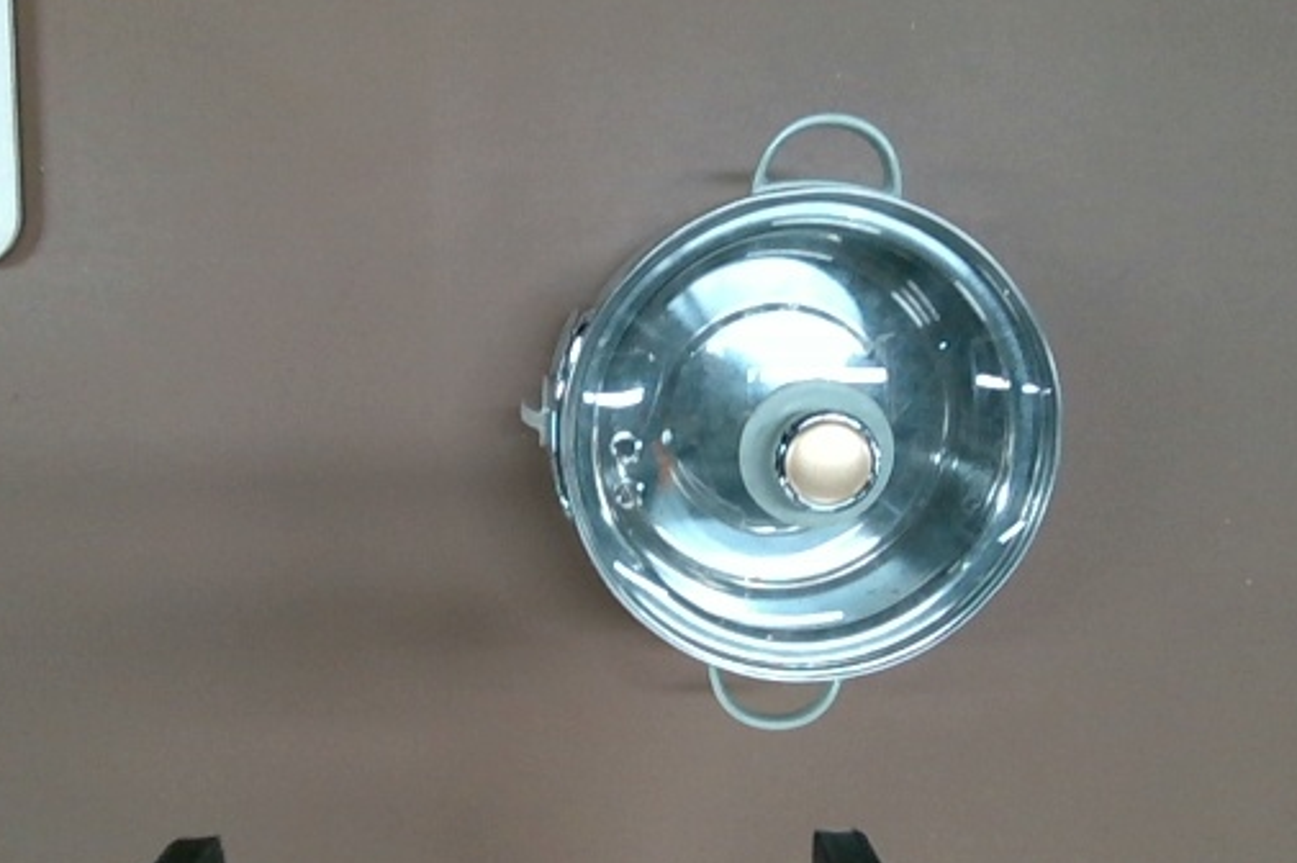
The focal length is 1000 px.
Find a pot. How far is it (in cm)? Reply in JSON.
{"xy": [794, 422], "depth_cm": 43.6}
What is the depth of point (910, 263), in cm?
48.1
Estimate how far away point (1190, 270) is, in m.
0.58
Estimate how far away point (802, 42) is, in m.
0.57
